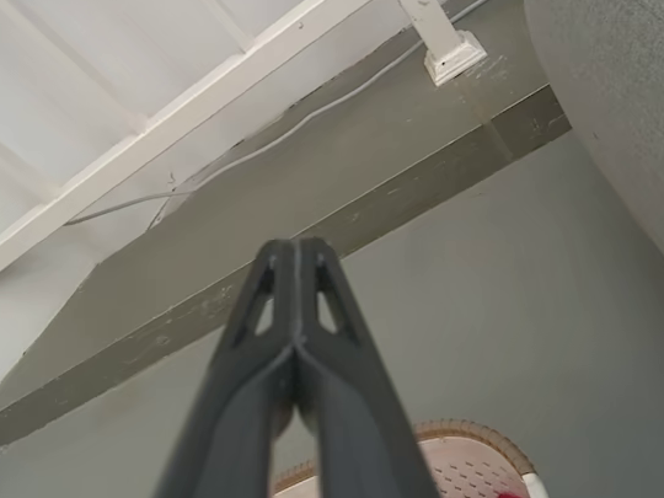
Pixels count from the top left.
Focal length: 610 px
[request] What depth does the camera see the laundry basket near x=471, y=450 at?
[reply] Looks like 42.3 centimetres.
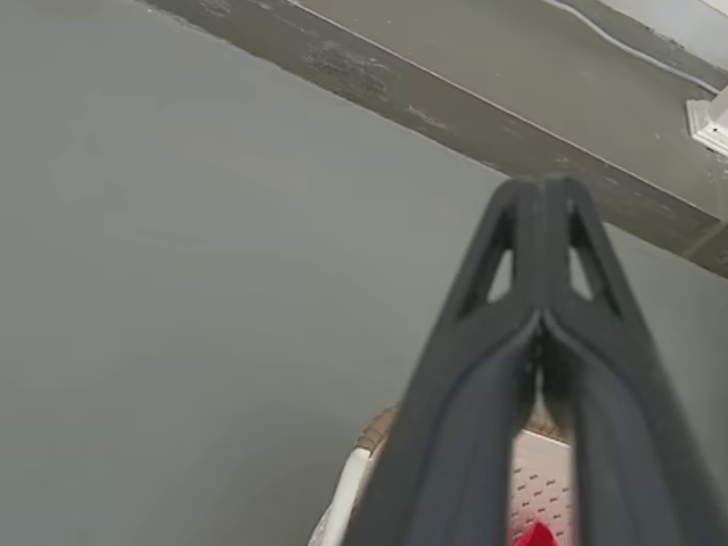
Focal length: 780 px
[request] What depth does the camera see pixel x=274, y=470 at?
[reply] Looks like 54.8 centimetres.
